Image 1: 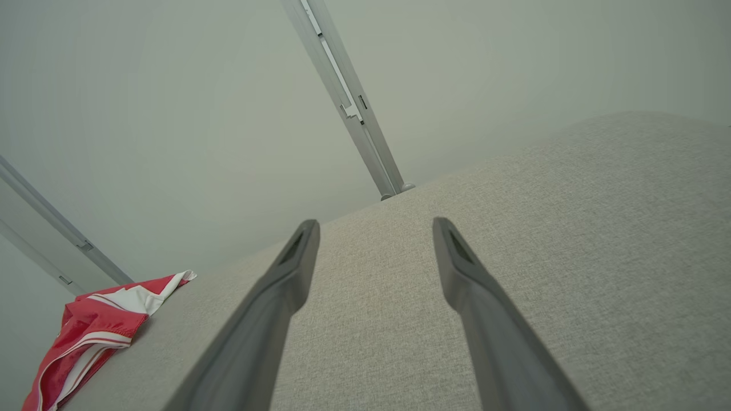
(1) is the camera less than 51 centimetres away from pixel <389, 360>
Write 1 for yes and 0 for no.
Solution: 1
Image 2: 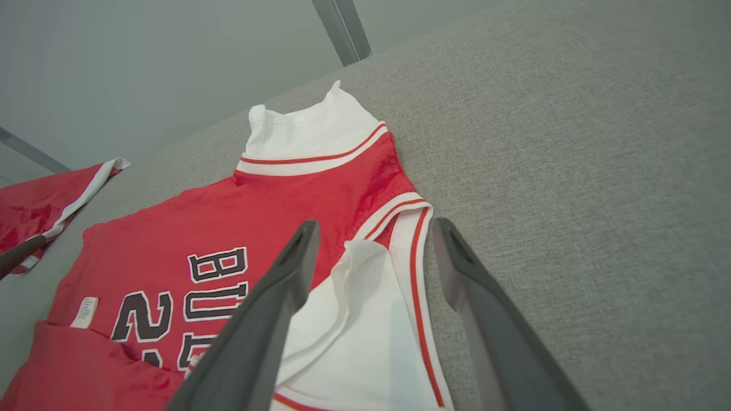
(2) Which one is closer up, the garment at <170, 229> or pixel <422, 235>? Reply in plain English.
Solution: I'd say pixel <422, 235>.
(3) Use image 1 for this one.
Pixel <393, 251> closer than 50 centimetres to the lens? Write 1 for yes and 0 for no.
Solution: 1
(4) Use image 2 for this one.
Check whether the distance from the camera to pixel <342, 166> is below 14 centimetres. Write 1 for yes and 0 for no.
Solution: 0
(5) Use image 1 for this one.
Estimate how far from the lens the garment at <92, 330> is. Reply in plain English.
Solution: Depth: 43 centimetres.
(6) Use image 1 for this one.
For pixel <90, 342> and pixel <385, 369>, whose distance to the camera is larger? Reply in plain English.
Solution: Pixel <90, 342> lies farther out.
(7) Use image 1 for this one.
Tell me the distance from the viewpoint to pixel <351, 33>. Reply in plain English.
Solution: Roughly 62 centimetres from the viewpoint.
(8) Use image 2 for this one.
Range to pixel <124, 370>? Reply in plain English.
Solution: Maybe 19 centimetres.
